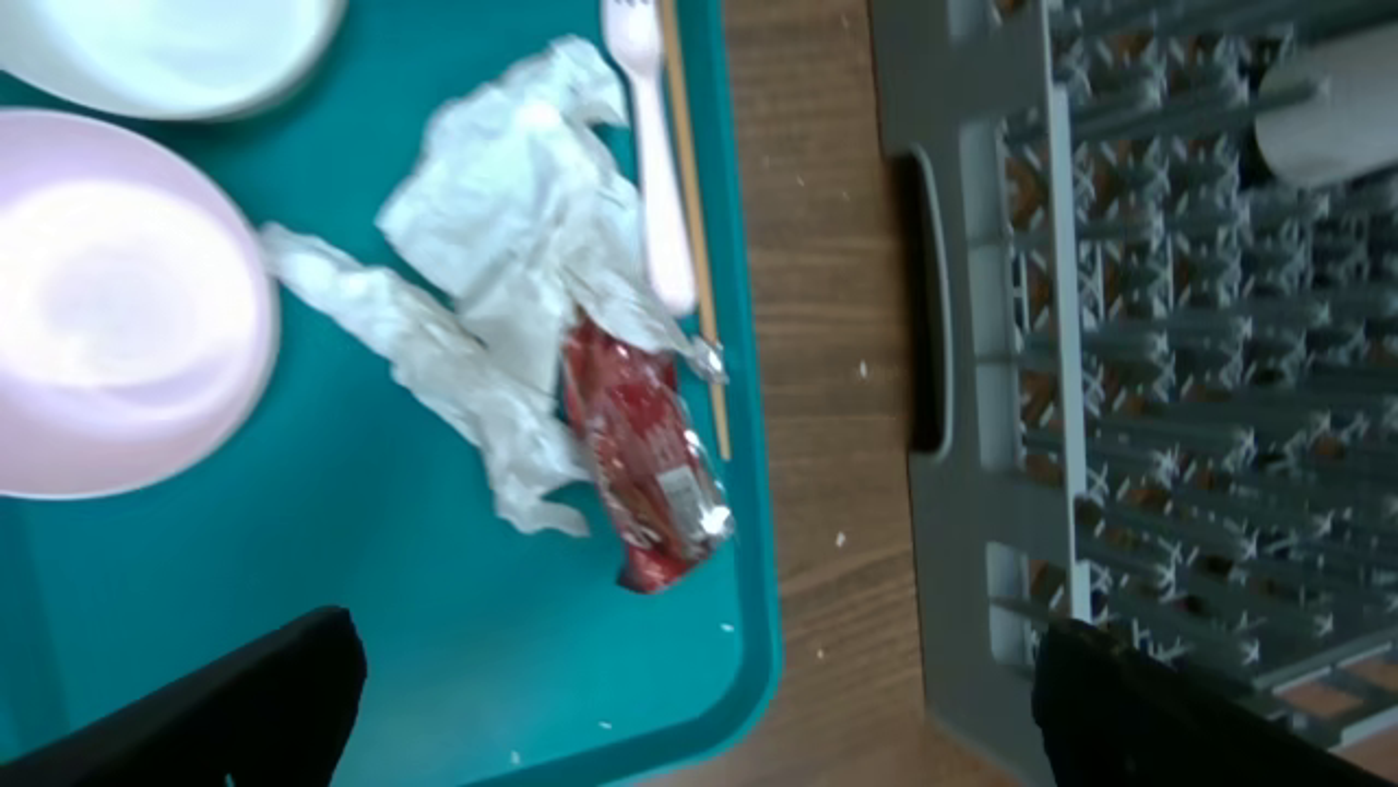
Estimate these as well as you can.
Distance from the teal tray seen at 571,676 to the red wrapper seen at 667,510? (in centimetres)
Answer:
10
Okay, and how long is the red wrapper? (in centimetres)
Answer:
10
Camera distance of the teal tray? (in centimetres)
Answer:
33
